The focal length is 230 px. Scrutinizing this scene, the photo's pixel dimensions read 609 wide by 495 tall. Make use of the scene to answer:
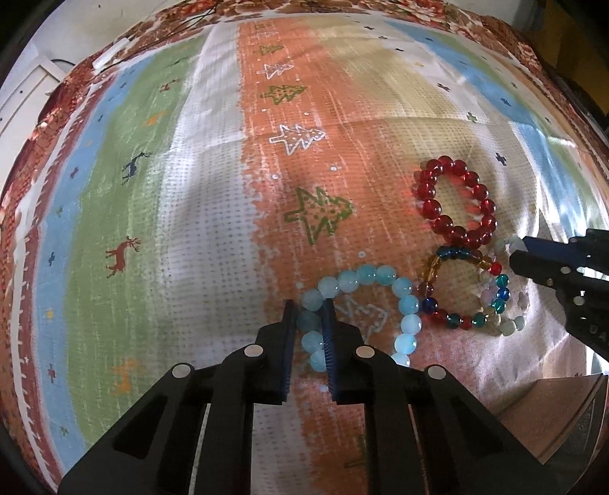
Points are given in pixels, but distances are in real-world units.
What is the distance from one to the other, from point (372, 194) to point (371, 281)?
0.188 ft

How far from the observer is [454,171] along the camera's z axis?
148 millimetres

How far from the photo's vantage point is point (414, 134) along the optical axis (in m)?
0.163

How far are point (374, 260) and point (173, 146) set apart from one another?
0.183 metres

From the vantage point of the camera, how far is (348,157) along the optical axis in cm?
15.5

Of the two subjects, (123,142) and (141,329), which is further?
(123,142)

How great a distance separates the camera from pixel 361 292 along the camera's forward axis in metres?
0.122

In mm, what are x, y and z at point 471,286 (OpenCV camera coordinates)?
(103, 22, 121)

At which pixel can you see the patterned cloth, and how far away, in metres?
[213, 213], 0.137 metres

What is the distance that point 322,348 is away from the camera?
111 millimetres

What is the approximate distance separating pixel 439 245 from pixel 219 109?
0.707ft

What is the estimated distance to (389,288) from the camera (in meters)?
0.123

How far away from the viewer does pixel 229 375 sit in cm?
6.1

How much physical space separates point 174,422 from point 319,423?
8.2 centimetres

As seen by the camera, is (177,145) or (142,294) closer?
(142,294)

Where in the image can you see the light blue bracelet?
(365, 305)

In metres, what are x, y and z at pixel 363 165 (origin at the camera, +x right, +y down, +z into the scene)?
(0.039, -0.060, 0.153)

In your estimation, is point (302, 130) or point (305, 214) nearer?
point (305, 214)

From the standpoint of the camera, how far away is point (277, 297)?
121 millimetres
